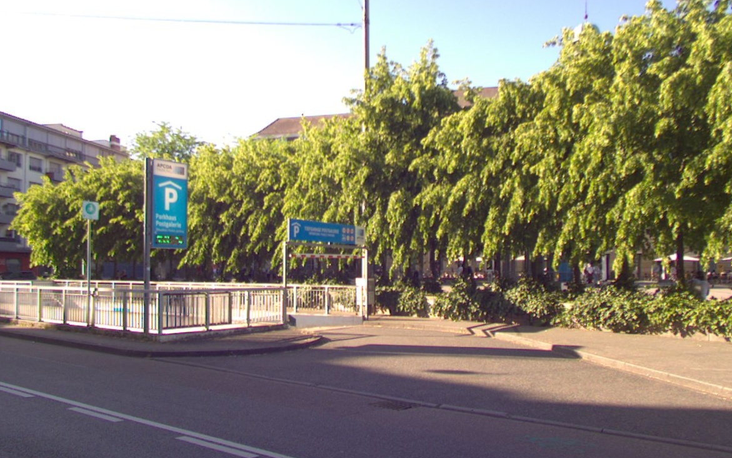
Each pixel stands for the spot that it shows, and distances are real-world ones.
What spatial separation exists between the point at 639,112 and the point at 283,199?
15.5 m

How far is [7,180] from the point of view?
65333 millimetres

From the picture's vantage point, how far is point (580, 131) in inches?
604

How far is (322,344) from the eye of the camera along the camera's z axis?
1359cm

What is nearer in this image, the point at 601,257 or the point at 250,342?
the point at 250,342

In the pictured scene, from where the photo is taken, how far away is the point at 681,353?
11.6m

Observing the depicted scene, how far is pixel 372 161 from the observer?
19.8 m

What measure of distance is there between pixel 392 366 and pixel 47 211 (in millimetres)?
29477

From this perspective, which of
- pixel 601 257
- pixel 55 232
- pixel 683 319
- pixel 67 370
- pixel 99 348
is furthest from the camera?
pixel 55 232

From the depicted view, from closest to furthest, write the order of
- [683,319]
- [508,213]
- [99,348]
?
1. [99,348]
2. [683,319]
3. [508,213]

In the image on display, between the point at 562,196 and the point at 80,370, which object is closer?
the point at 80,370

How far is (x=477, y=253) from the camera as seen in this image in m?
18.5

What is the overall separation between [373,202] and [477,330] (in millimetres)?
6269

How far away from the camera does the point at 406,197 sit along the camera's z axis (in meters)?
19.4

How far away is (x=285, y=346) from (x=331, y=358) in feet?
4.58

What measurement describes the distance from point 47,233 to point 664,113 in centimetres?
3157

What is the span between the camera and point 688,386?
8.99 m

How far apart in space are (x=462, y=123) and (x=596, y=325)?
6.26m

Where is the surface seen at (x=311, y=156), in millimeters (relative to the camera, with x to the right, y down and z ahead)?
(-2136, -2739, 24192)

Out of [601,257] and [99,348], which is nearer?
[99,348]

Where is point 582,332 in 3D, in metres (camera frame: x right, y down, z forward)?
(5.05, 2.39, 15.17)

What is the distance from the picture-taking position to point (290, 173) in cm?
2525

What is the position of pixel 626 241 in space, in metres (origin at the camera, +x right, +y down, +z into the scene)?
(5.74, 0.29, 14.46)
